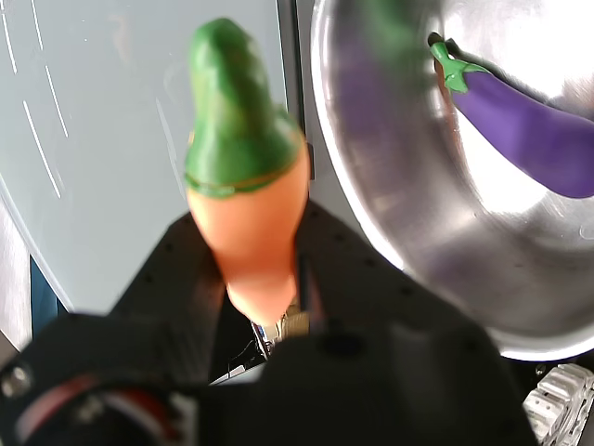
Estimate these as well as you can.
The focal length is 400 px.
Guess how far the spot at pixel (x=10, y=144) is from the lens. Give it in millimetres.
Approx. 337 mm
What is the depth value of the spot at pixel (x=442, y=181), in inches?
Approx. 9.9 in
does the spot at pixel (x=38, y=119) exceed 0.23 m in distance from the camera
Yes
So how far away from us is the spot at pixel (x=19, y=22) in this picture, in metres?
Approx. 0.273 m
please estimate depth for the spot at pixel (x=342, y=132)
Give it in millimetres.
Approx. 241 mm
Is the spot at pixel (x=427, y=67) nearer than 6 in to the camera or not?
No
